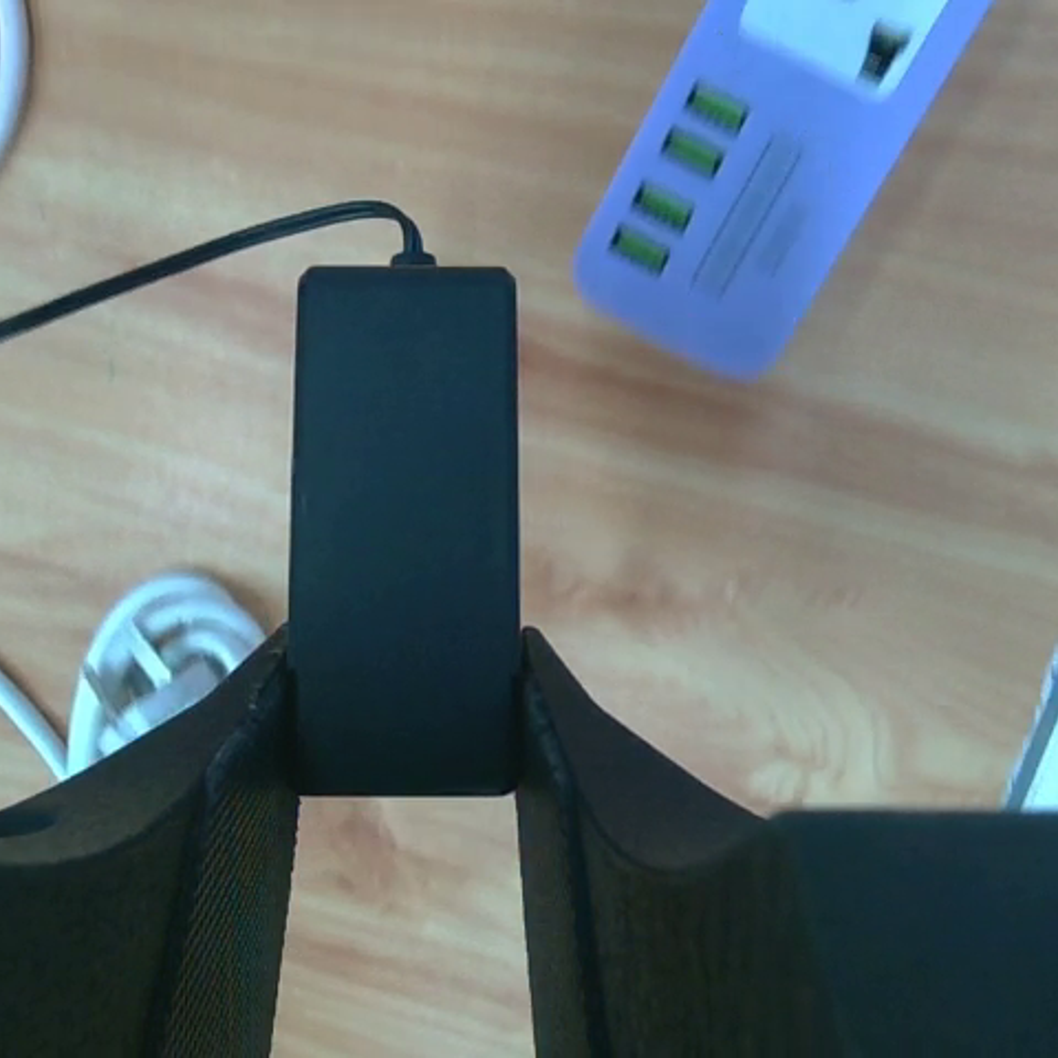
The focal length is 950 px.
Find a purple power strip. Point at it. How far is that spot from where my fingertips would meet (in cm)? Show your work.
Where the fingertips would meet: pixel (411, 648), depth ≈ 14.9 cm
Purple power strip: pixel (708, 276), depth ≈ 19.8 cm
Ahead = object depth - fingertip depth = 19.8 - 14.9 = 4.9 cm
Right of the fingertips ≈ 6.0 cm
Down from the fingertips ≈ -7.1 cm
Straight-line distance = √(ahead² + right² + down²) = √(4.9² + 6.0² + (-7.1)²) = 10.5 cm
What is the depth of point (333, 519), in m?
0.123
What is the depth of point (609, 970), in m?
0.057
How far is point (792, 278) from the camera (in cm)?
19.5
